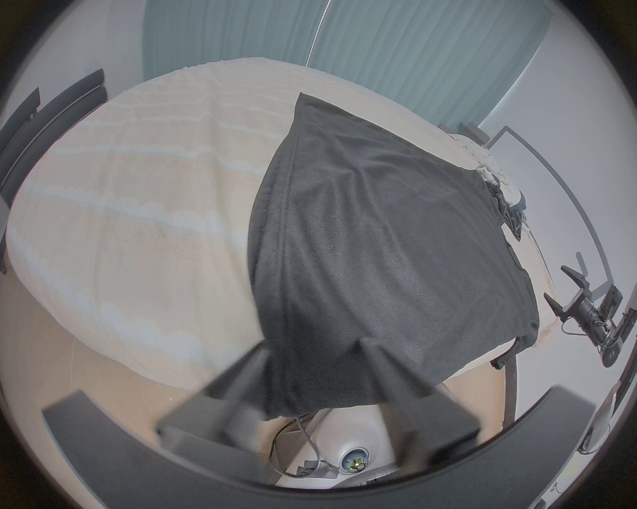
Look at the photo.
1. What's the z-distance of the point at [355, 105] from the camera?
0.387 meters
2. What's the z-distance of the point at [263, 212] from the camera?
0.119 meters
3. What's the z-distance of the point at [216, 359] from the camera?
0.076 meters
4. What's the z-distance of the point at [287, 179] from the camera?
0.142 meters
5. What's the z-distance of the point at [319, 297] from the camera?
0.105 meters
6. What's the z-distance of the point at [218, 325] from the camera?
0.082 meters
